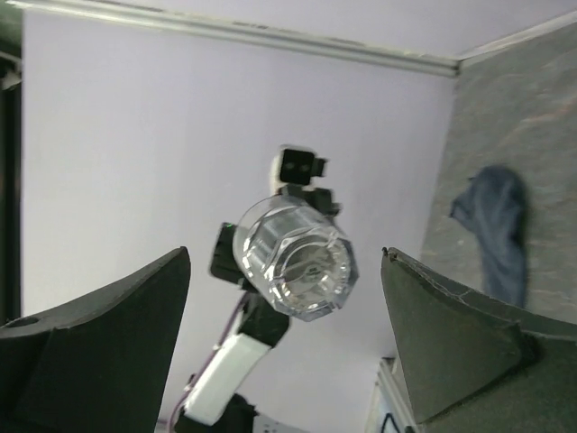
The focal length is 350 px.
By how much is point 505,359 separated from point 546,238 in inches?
18.34

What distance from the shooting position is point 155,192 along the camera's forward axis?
0.810 meters

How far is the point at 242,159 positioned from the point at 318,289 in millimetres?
611

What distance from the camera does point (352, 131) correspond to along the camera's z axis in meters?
0.801

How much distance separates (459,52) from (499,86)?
0.478ft

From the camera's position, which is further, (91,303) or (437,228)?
(437,228)

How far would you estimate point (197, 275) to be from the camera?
852 millimetres

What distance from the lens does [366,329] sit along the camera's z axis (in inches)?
35.84

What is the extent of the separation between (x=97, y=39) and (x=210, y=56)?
0.784ft

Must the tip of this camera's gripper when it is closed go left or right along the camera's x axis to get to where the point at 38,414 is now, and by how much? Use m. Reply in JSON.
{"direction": "left", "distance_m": 0.044}

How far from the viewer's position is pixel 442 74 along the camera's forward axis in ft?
2.542

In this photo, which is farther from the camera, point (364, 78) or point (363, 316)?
point (363, 316)

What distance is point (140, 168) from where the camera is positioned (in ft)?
2.618

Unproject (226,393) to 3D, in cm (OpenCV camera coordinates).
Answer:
(-8.9, 25.4, 50.4)

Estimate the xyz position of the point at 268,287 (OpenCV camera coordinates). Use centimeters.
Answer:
(-1.3, 4.4, 22.5)

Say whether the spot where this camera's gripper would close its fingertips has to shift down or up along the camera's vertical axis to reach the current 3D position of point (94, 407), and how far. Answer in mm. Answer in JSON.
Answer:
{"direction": "down", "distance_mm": 25}

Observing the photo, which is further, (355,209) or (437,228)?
(355,209)

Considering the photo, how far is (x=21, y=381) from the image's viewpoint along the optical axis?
0.056 m

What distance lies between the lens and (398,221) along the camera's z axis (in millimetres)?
850

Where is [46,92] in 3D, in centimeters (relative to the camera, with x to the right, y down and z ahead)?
(-52.7, -27.2, 75.8)

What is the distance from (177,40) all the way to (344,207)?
521mm

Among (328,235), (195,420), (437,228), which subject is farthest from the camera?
(437,228)

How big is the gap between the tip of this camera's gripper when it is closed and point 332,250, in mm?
88

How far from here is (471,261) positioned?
588 millimetres

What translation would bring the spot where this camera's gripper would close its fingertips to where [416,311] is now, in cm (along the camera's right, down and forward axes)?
(4.2, 1.2, -4.1)

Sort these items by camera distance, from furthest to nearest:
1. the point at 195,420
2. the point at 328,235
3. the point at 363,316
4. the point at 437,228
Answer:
the point at 363,316
the point at 437,228
the point at 195,420
the point at 328,235

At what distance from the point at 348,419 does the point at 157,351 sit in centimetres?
101.8
